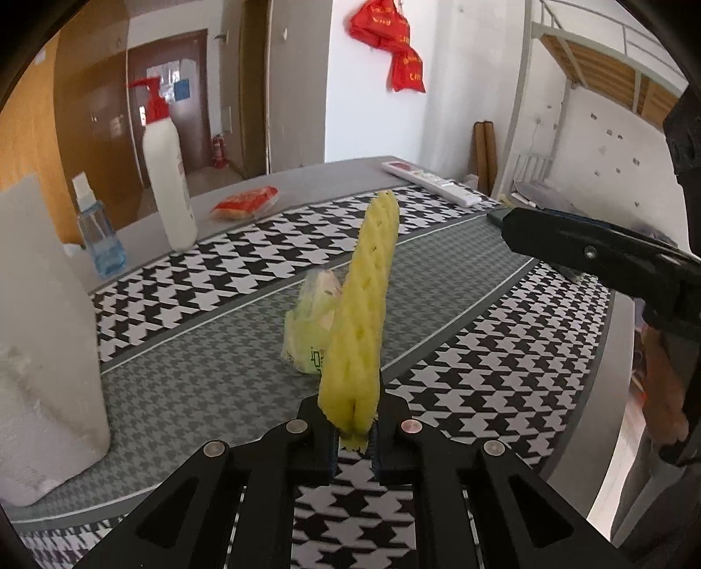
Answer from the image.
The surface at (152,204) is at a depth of 2132 millimeters.
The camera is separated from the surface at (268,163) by 1817 millimeters.
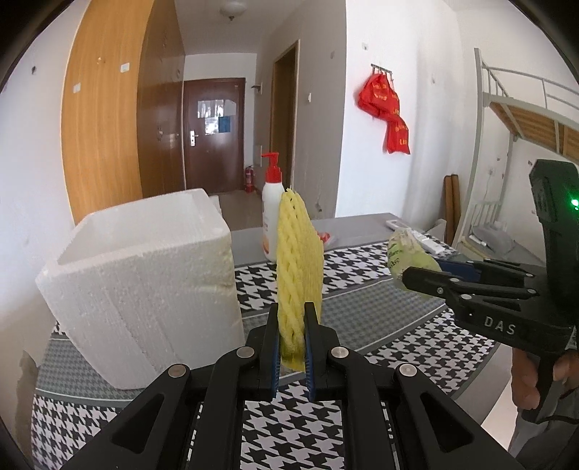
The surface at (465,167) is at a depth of 1869 millimeters.
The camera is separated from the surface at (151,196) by 1318 millimeters.
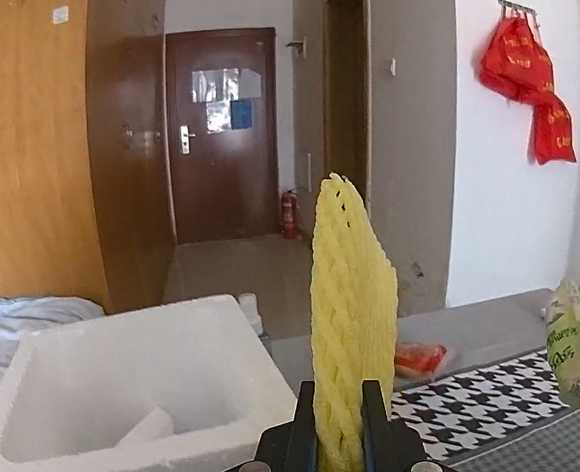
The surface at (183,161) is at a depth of 3711 millimeters.
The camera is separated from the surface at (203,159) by 3751 millimeters.
